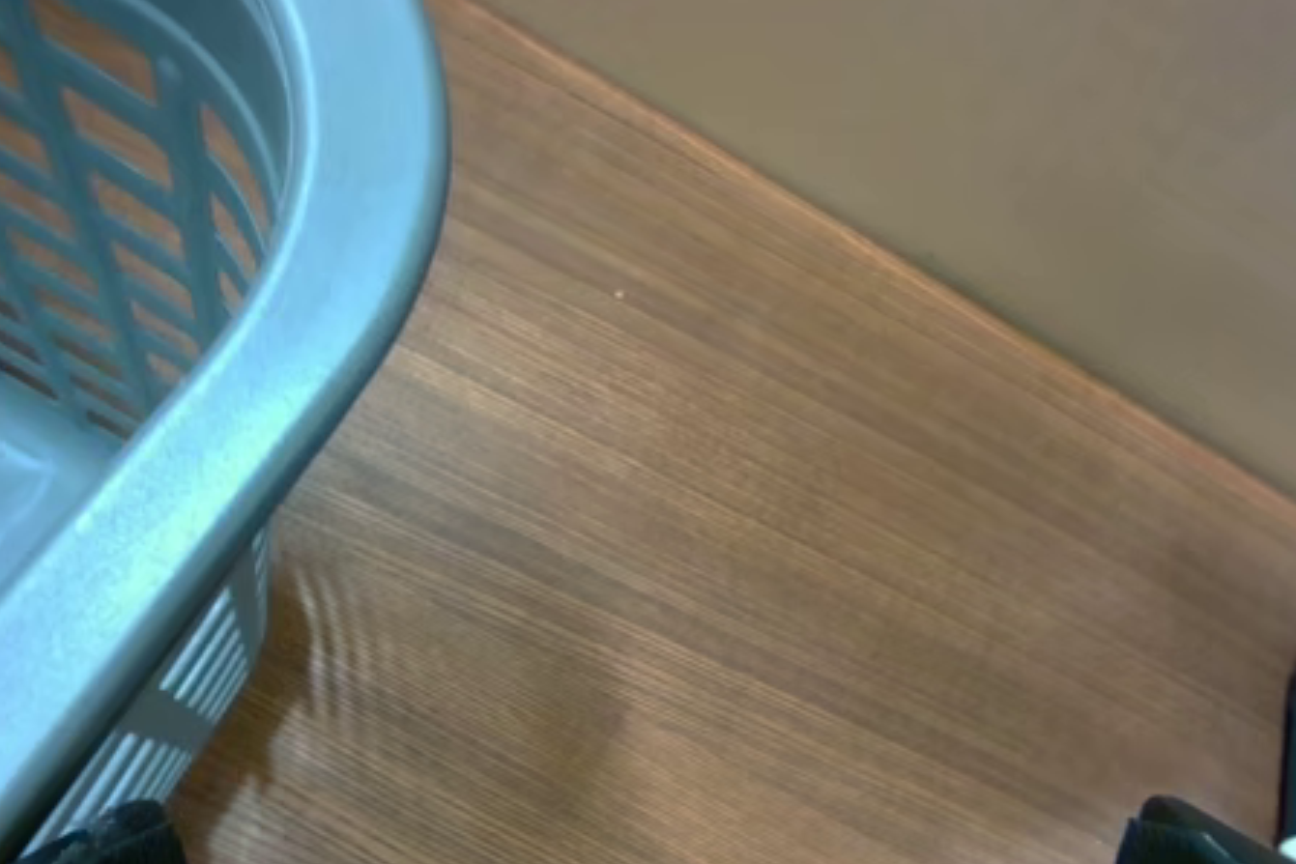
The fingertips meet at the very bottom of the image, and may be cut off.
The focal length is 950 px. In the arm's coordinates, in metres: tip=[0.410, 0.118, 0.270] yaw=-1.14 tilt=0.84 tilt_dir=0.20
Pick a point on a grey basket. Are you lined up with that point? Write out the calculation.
Grey basket: at (13, 645)
Spot straight below the gripper: (463, 860)
Gap right in the image ~ -0.064 m
Gap up in the image ~ 0.018 m
Image right, in the arm's axes = (cos(yaw), sin(yaw)) = (cos(-1.14), sin(-1.14)) = (0.418, -0.909)
Image up, in the arm's axes = (-sin(yaw), cos(yaw)) = (0.909, 0.418)
Move = gap right * image right + gap up * image up = -0.064 * (0.418, -0.909) + 0.018 * (0.909, 0.418) = (-0.010, 0.066) m
Goal = tip + move = (0.410, 0.118) + (-0.010, 0.066) = (0.400, 0.184) m
Length of the move = sqrt((-0.010)**2 + 0.066**2) = 0.067 m
Lined up (within 0.02 m)? 0.067 >= 0.02, so no
